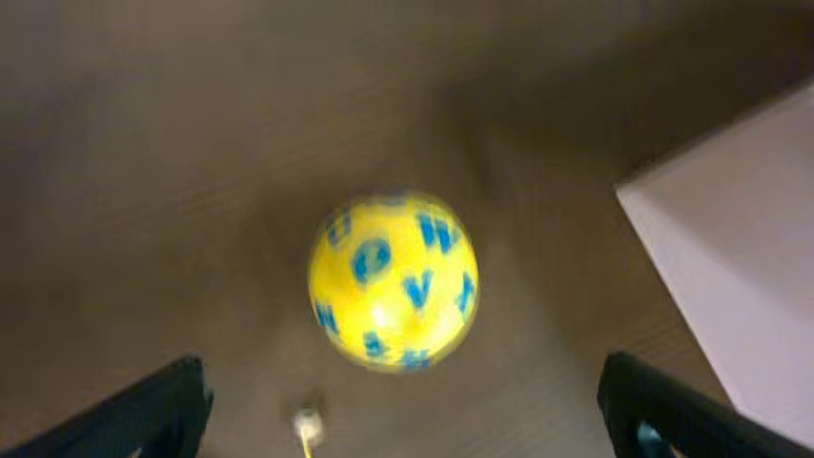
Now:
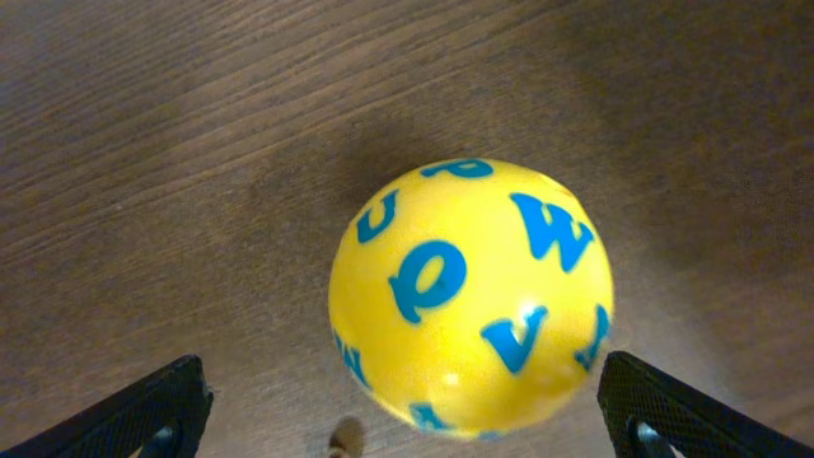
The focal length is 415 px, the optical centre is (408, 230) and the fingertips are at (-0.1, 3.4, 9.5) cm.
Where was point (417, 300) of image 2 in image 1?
[365, 270]
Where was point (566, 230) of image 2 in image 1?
[444, 233]
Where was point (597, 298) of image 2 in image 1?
[463, 268]
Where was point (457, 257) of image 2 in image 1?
[386, 246]
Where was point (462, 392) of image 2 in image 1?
[391, 321]
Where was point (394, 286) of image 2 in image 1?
[352, 264]
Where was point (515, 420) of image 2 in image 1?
[422, 338]
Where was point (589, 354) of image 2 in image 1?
[461, 300]
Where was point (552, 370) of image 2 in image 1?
[440, 307]
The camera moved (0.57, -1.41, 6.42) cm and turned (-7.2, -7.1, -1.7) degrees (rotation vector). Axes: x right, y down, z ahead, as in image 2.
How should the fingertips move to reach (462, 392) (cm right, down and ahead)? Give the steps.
In image 1: (391, 321)
Lens distortion: small
Corrected for the turn = (391, 321) rotated by (7.2, 7.1, 1.7) degrees = (441, 268)
Parallax in y = 268 − 392 = -124 px
Pixels from centre = 268 − 230 = 38 px
Depth = (focal length × move down − pixels from centre × move ahead) ÷ parallax = (415 × (-1.41) − 38 × 6.42) ÷ (-124) = (-585.15 − 243.96) ÷ (-124) = -829.11 ÷ (-124) = 6.7 cm
Right of the camera = (x − centre x) × depth ÷ focal length = (462 − 408) × 6.7 ÷ 415 = 0.9 cm
Down from the camera = (y − centre y) × depth ÷ focal length = (392 − 230) × 6.7 ÷ 415 = 2.6 cm
From the fingertips = (right, down, depth) − fingertips = (0.9, 2.6, 6.7) − (-0.1, 3.4, 9.5) = (1.0, -0.8, -2.8) cm
Between the fingers? no
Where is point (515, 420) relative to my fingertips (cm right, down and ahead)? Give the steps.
In image 1: (422, 338)
Lens distortion: small
Corrected for the turn = (422, 338) rotated by (7.2, 7.1, 1.7) degrees = (471, 286)
Parallax in y = 286 − 420 = -134 px
Pixels from centre = 286 − 230 = 56 px
Depth = (focal length × move down − pixels from centre × move ahead) ÷ parallax = (415 × (-1.41) − 56 × 6.42) ÷ (-134) = (-585.15 − 359.52) ÷ (-134) = -944.67 ÷ (-134) = 7.0 cm
Right of the camera = (x − centre x) × depth ÷ focal length = (515 − 408) × 7.0 ÷ 415 = 1.8 cm
Down from the camera = (y − centre y) × depth ÷ focal length = (420 − 230) × 7.0 ÷ 415 = 3.2 cm
From the fingertips = (right, down, depth) − fingertips = (1.8, 3.2, 7.0) − (-0.1, 3.4, 9.5) = (1.9, -0.2, -2.5) cm
Between the fingers? maybe
